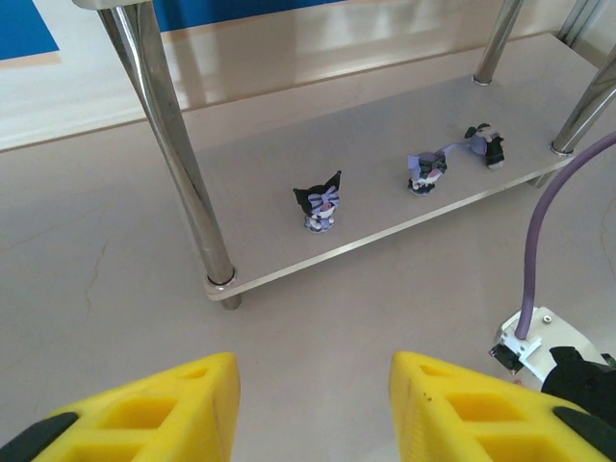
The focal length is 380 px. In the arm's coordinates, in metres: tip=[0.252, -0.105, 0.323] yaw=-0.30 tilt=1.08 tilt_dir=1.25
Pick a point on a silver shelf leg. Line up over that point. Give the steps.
Silver shelf leg: at (131, 24)
Going straight down, the gripper lands: below the picture
Error right in the picture ≈ -0.079 m
Error up in the picture ≈ 0.144 m
Picture right, in the arm's axes = (cos(yaw), sin(yaw)) = (cos(-0.30), sin(-0.30)) = (0.955, -0.296)
Picture up, in the arm's axes = (-sin(yaw), cos(yaw)) = (0.296, 0.955)
Move = error right × picture right + error up × picture up = -0.079 × (0.955, -0.296) + 0.144 × (0.296, 0.955) = (-0.033, 0.161) m
Goal = tip + move = (0.252, -0.105) + (-0.033, 0.161) = (0.219, 0.056) m
Distance to move = √((-0.033)² + 0.161²) = 0.164 m
Lined up before moving (within 0.02 m)? 0.164 ≥ 0.02, so no
